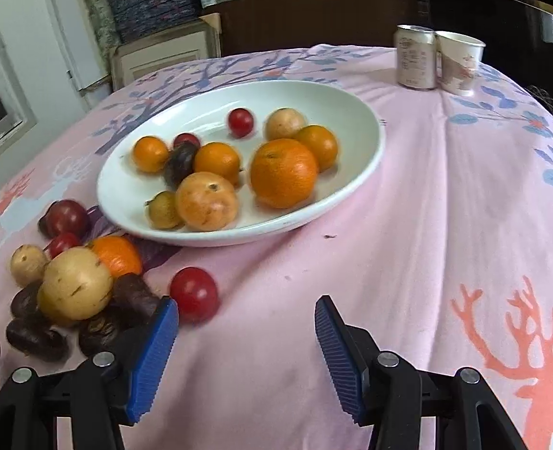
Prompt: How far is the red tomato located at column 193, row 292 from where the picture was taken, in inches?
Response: About 5.8 inches

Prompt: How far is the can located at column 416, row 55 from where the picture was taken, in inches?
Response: About 12.8 inches

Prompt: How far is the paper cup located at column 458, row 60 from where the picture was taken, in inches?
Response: About 11.7 inches

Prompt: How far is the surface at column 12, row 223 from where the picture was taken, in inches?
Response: About 10.6 inches

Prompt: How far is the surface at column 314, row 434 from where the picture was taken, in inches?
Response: About 4.2 inches

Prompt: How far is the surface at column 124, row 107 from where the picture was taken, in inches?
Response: About 19.1 inches

